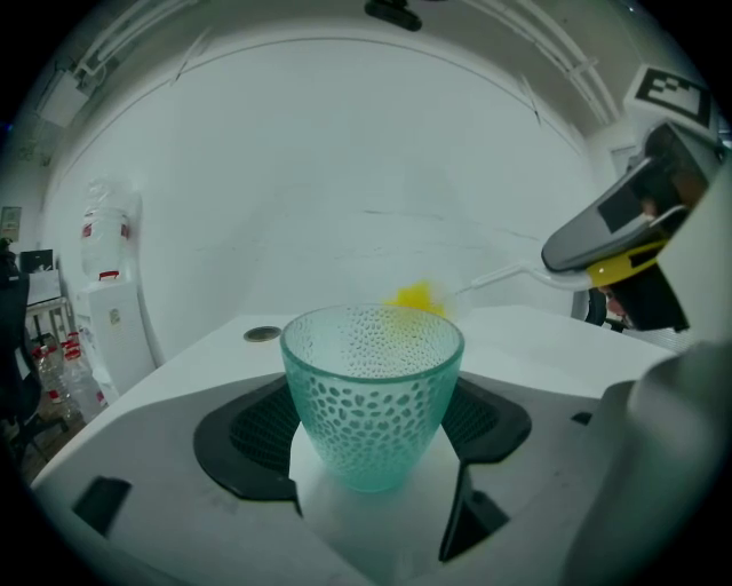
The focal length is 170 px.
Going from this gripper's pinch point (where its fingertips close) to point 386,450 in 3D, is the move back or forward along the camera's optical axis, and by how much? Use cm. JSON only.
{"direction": "back", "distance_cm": 5.7}

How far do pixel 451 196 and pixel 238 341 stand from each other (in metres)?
0.796

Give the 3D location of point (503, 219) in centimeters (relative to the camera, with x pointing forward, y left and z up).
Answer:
(65.3, -62.6, 33.2)

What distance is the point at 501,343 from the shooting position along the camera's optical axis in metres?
0.249

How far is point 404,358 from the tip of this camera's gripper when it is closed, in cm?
2.4

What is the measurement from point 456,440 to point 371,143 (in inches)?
30.27

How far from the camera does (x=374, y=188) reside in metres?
0.556

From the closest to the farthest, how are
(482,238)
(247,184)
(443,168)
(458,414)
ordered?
1. (458,414)
2. (247,184)
3. (443,168)
4. (482,238)

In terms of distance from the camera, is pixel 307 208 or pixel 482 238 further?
pixel 482 238

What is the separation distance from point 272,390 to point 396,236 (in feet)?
1.964

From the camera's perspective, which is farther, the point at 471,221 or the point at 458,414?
the point at 471,221

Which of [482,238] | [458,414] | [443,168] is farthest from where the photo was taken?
[482,238]

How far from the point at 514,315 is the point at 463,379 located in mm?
483

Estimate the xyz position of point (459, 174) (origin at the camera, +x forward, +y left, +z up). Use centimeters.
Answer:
(59.1, -37.1, 48.0)

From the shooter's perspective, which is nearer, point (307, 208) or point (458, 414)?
point (458, 414)

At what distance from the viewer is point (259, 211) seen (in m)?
0.508

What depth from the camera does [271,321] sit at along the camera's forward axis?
0.337 metres

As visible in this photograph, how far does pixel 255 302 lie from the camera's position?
1.813 feet

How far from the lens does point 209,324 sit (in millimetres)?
531

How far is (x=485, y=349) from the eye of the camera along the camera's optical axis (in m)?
0.237

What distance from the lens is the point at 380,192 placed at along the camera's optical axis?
0.562 metres

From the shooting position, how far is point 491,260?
0.671m

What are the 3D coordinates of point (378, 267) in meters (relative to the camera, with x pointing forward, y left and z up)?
(0.601, -0.029, 0.080)

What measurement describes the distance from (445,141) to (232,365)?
3.142 feet

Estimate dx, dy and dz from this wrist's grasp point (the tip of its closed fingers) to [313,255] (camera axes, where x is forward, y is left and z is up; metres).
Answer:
(0.452, 0.197, 0.170)

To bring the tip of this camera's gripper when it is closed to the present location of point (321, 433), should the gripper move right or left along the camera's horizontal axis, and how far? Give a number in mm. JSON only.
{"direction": "left", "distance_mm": 28}

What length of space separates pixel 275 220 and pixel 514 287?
1081mm
